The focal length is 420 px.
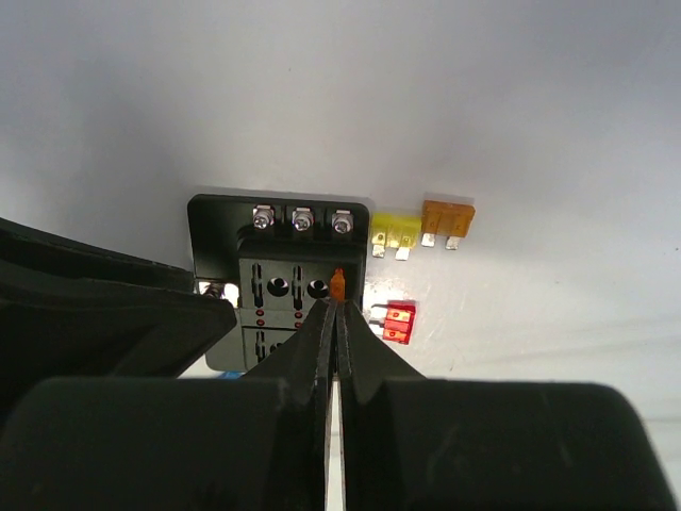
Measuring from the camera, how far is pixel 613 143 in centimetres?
14.5

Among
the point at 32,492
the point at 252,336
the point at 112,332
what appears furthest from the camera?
the point at 252,336

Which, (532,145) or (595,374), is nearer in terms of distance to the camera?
(532,145)

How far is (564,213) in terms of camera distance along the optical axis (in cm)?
15.8

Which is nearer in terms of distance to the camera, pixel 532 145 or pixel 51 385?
pixel 51 385

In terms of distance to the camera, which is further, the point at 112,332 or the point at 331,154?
the point at 331,154

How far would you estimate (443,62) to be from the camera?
136mm

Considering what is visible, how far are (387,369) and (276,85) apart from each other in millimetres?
105

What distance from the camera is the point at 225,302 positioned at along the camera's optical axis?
161 mm

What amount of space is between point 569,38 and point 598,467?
14.2 cm

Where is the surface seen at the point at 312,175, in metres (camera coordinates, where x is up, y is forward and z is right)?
(0.031, 0.156, -0.012)

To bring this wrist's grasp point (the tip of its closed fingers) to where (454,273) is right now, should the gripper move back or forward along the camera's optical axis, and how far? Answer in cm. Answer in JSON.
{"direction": "forward", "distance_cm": 2.3}

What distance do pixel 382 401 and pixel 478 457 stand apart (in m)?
0.011

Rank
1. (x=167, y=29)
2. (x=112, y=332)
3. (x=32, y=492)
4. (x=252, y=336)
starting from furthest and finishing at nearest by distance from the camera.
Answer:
(x=252, y=336) → (x=167, y=29) → (x=112, y=332) → (x=32, y=492)

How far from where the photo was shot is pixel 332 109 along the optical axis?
0.145 meters

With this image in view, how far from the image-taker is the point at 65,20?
0.449ft

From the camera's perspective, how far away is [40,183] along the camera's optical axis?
0.539ft

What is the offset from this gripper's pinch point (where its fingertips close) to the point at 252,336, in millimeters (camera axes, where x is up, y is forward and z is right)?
(-15, 26, -32)

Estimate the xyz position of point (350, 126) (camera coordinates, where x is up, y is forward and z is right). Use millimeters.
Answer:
(46, 147, 2)

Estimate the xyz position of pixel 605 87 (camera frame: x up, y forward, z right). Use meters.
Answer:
(0.056, 0.137, 0.087)

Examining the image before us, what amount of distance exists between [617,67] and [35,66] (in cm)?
19.6

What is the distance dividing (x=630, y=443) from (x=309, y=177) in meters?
0.137

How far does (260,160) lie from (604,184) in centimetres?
12.7

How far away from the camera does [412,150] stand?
0.150 meters

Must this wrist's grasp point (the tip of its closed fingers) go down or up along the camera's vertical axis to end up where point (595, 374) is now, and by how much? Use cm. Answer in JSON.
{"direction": "down", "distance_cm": 3.6}

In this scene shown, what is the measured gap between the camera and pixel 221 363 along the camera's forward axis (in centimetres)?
19.3

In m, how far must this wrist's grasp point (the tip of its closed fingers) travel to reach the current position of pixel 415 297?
0.047
